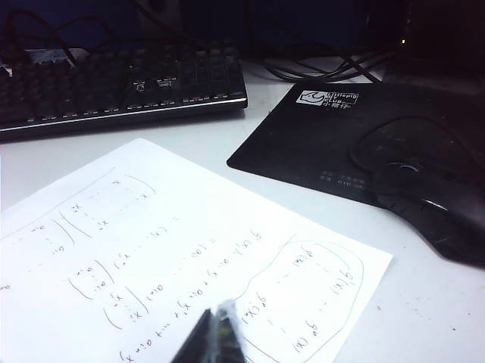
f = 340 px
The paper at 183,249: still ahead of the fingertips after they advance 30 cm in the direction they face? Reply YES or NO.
NO.
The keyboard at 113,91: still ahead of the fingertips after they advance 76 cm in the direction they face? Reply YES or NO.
NO.
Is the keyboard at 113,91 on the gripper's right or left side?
It's left for the keyboard at 113,91.
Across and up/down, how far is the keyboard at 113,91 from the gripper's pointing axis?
Shift 15.3 cm to the left and 3.9 cm down.
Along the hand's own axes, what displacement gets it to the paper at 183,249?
In the end effector's own frame, reaching the paper at 183,249 takes a move of 4.3 cm to the left, 10.2 cm down and 13.4 cm forward.
